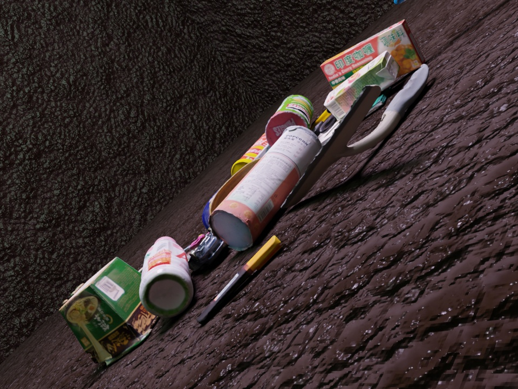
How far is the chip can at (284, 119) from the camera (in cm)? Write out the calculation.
Opposite edges: (264, 132), (313, 108)
True span parallel to the image plane ≈ 9.9 cm
Apparent span = √((313 − 264)² + (132 − 108)²) = 55 px
Focal length ≈ 500 px
Depth = focal length × true span ÷ apparent span = 500 × 9.9 ÷ 55 = 90.0 cm
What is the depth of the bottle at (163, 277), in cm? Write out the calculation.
Opposite edges: (166, 236), (166, 318)
True span parallel to the image plane ≈ 11.6 cm
Apparent span = 318 − 236 = 82 px
Depth = focal length × true span ÷ apparent span = 500 × 11.6 ÷ 82 = 70.7 cm
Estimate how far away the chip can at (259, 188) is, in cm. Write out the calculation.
Opposite edges: (315, 134), (221, 239)
True span parallel to the image plane ≈ 20.0 cm
Apparent span = √((315 − 221)² + (239 − 134)²) = 141 px
Depth = focal length × true span ÷ apparent span = 500 × 20.0 ÷ 141 = 70.9 cm
